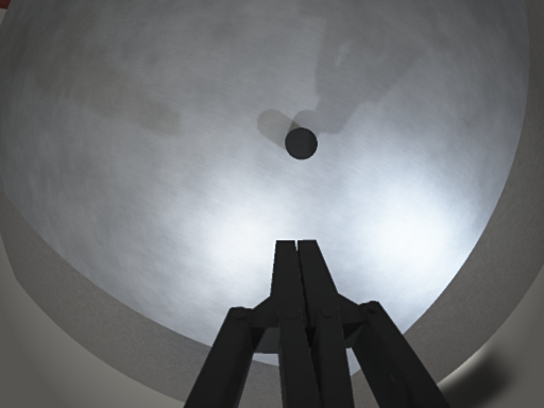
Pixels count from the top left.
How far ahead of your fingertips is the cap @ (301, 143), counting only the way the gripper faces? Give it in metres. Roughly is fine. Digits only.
0.08

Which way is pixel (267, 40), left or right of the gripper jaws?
left

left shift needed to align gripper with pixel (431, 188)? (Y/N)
N

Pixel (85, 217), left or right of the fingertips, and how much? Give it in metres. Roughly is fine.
0.28 to the left

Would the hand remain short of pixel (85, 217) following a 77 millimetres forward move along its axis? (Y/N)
Y

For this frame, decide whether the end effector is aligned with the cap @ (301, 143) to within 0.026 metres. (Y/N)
N

